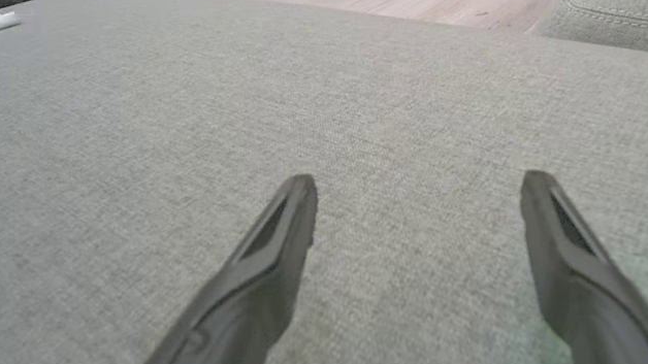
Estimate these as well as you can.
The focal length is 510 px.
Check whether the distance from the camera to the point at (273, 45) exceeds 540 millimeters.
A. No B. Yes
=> A
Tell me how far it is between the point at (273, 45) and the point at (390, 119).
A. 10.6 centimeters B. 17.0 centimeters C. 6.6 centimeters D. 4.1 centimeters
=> A
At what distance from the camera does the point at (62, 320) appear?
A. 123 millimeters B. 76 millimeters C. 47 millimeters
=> A
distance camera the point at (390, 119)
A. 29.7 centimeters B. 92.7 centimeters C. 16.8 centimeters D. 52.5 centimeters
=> C
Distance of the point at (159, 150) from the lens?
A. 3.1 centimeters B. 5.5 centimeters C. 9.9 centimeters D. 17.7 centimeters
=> D
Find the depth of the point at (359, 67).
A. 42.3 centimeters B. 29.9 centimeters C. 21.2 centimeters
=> C
